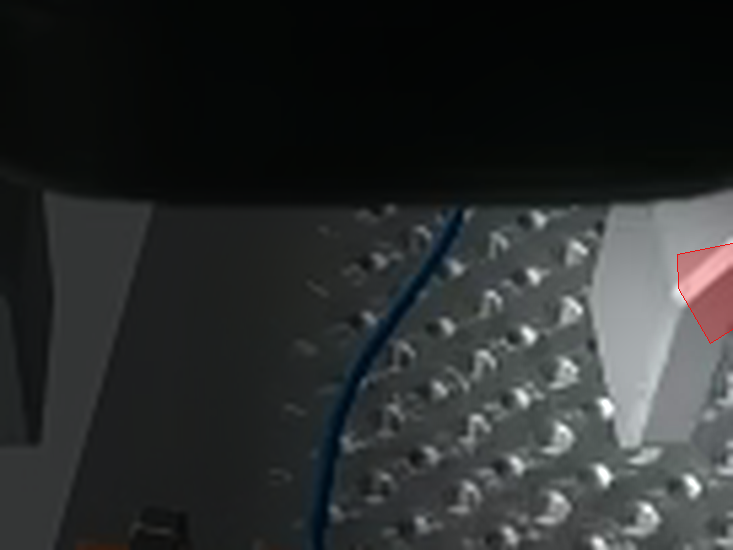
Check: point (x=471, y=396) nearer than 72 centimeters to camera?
Yes
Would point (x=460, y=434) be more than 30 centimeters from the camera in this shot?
Yes
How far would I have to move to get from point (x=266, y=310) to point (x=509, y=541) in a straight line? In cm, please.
About 8.9 centimeters apart.
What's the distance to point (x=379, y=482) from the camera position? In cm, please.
About 38.9 centimeters from the camera.
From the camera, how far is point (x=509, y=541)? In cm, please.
I'd say 37.9 centimeters.
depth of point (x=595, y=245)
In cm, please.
The camera is 42.9 centimeters from point (x=595, y=245).
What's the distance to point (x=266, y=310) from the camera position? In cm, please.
42.2 centimeters.
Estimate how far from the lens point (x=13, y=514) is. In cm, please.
Point (x=13, y=514) sits about 119.0 centimeters away.
